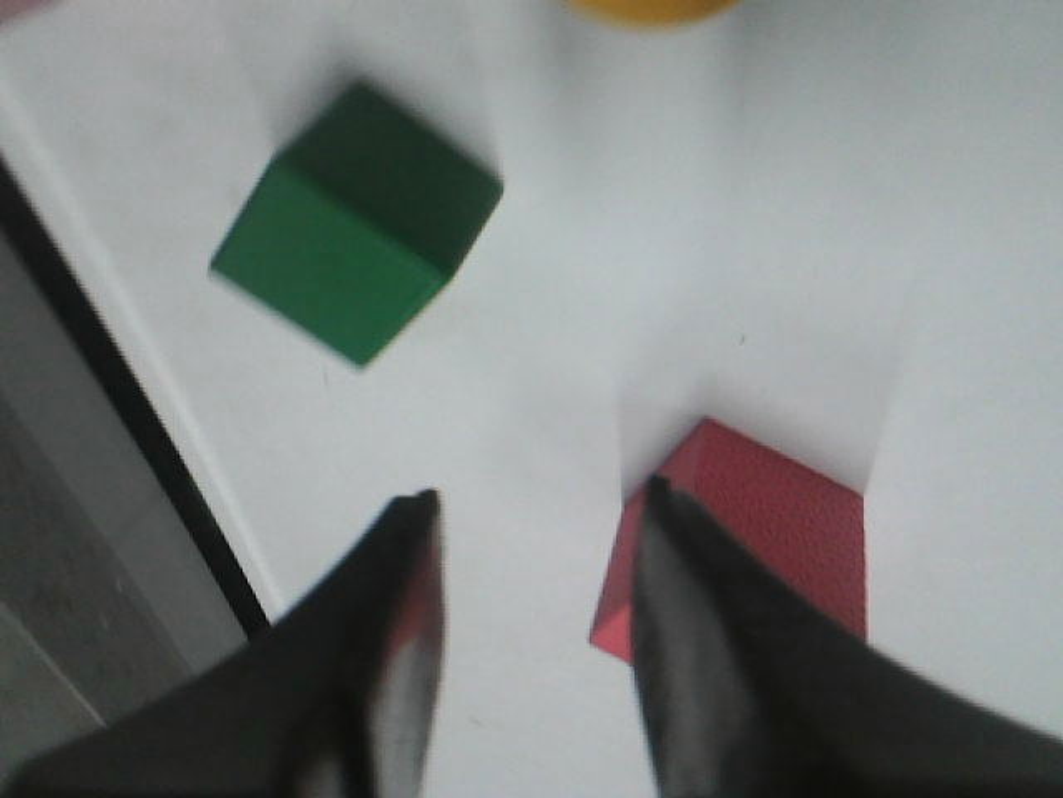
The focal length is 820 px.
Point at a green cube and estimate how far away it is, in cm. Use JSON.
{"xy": [367, 215], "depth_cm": 17.9}
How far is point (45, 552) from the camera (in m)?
0.29
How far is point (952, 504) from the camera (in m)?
0.25
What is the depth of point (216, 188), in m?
0.24
